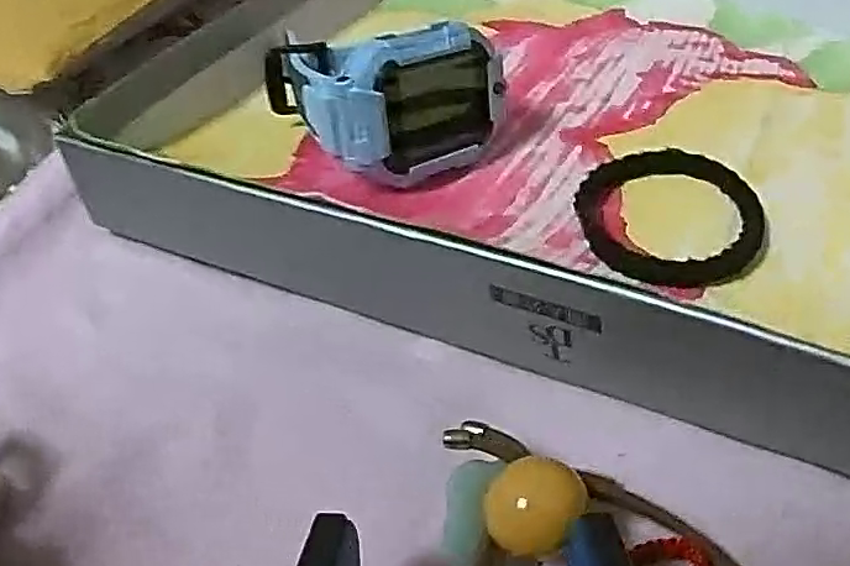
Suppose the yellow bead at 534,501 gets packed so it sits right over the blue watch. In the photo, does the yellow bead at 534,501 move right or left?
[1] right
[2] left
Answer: [2]
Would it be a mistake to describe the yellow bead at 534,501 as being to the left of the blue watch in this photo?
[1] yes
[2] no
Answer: [1]
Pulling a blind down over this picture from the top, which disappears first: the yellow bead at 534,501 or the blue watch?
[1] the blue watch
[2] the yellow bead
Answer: [1]
